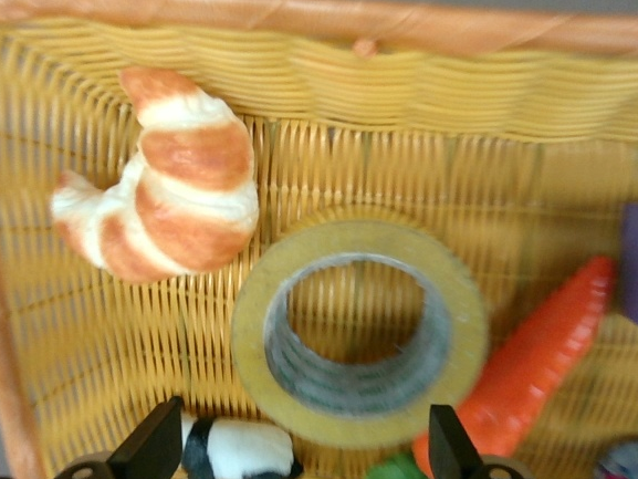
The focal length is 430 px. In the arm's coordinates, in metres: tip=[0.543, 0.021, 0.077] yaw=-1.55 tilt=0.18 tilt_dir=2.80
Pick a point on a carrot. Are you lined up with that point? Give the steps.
Carrot: at (544, 357)
Spot straight below the gripper: (322, 340)
Gap right in the picture ≈ 0.111 m
Gap up in the picture ≈ 0.006 m (measured parallel to the ground, though from here the point appears below the landing spot)
Picture right, in the arm's axes = (cos(yaw), sin(yaw)) = (cos(-1.55), sin(-1.55)) = (0.021, -1.000)
Picture up, in the arm's axes = (-sin(yaw), cos(yaw)) = (1.000, 0.021)
Move = gap right · picture right + gap up · picture up = 0.111 · (0.021, -1.000) + 0.006 · (1.000, 0.021) = (0.008, -0.111) m
New position = tip + move = (0.543, 0.021) + (0.008, -0.111) = (0.551, -0.090) m
Length of the move = √(0.008² + (-0.111)²) = 0.111 m
Lined up (within 0.02 m)? 0.111 ≥ 0.02, so no
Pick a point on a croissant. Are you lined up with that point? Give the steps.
Croissant: at (173, 191)
Spot straight below the gripper: (322, 340)
Gap right in the picture ≈ -0.055 m
Gap up in the picture ≈ 0.089 m
Picture right, in the arm's axes = (cos(yaw), sin(yaw)) = (cos(-1.55), sin(-1.55)) = (0.021, -1.000)
Picture up, in the arm's axes = (-sin(yaw), cos(yaw)) = (1.000, 0.021)
Move = gap right · picture right + gap up · picture up = -0.055 · (0.021, -1.000) + 0.089 · (1.000, 0.021) = (0.088, 0.057) m
New position = tip + move = (0.543, 0.021) + (0.088, 0.057) = (0.631, 0.078) m
Length of the move = √(0.088² + 0.057²) = 0.105 m
Lined up (within 0.02 m)? 0.105 ≥ 0.02, so no
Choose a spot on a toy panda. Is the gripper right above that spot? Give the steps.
Toy panda: at (241, 453)
Spot straight below the gripper: (322, 340)
Gap right in the picture ≈ -0.044 m
Gap up in the picture ≈ -0.055 m
Picture right, in the arm's axes = (cos(yaw), sin(yaw)) = (cos(-1.55), sin(-1.55)) = (0.021, -1.000)
Picture up, in the arm's axes = (-sin(yaw), cos(yaw)) = (1.000, 0.021)
Move = gap right · picture right + gap up · picture up = -0.044 · (0.021, -1.000) + (-0.055) · (1.000, 0.021) = (-0.056, 0.043) m
New position = tip + move = (0.543, 0.021) + (-0.056, 0.043) = (0.487, 0.064) m
Length of the move = √((-0.056)² + 0.043²) = 0.071 m
Lined up (within 0.02 m)? 0.071 ≥ 0.02, so no
